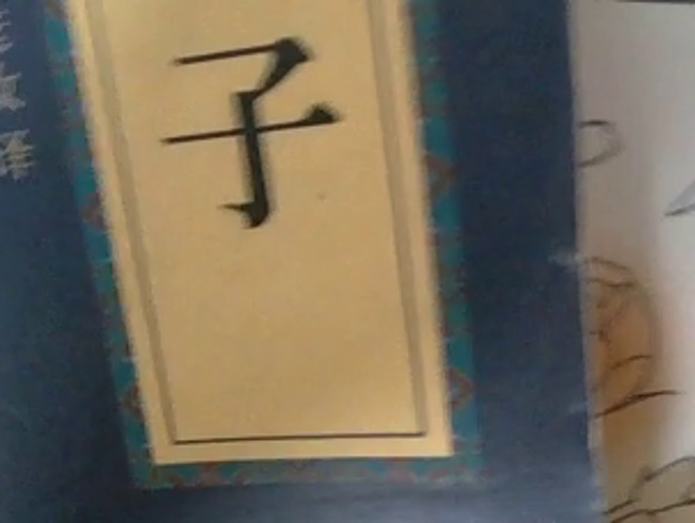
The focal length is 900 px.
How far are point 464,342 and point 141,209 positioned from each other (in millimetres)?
32

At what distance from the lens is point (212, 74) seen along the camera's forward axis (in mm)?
81

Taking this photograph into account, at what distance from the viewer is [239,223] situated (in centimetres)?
8.0

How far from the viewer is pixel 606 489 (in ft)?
0.300

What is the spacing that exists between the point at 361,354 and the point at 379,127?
20mm

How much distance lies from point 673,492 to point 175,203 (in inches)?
2.20

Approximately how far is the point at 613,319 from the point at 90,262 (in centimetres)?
5.0

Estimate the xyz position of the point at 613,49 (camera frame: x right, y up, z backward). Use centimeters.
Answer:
(2.3, 1.9, -8.1)

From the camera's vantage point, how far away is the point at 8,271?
8.6 centimetres

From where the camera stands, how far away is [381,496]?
0.279ft

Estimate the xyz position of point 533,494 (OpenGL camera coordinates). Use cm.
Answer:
(1.8, -2.2, -8.6)

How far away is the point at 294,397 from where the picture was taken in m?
0.083

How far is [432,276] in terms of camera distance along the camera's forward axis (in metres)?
0.081

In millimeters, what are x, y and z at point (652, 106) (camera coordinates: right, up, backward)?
(27, 14, -81)

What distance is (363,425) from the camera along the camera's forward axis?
0.083m

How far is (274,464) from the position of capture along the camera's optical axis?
0.086 meters
